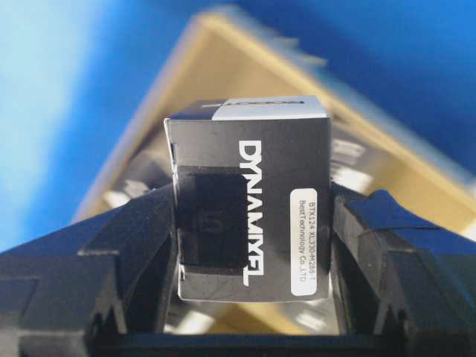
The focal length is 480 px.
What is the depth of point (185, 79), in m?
0.301
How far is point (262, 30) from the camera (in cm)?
32.2
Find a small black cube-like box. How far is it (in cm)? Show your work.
Position in the image: (250, 158)
Opposite edges: (175, 203), (329, 197)
Span in pixels = √((329 − 175)² + (203 − 197)²) = 154 px
True span ≈ 4.4 cm
Distance from the camera = focal length × true span / span in pixels = 480 × 4.4 / 154 = 13.7 cm
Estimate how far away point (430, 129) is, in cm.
35.0
